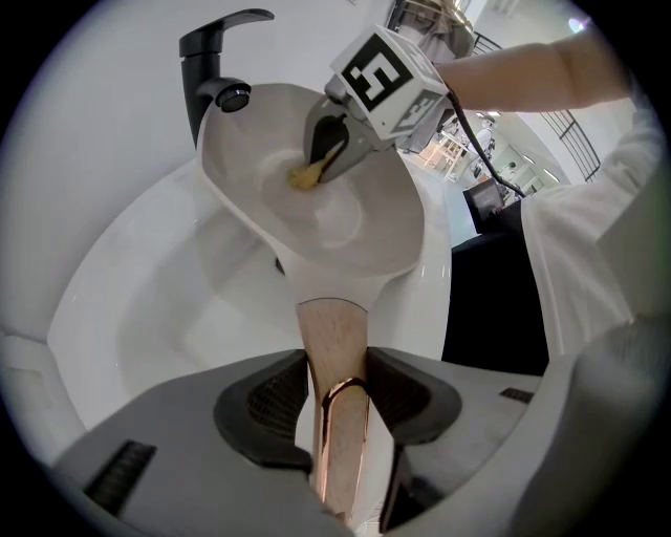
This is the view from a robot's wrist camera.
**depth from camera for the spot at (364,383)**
85 mm

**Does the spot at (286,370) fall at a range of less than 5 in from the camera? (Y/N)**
Y

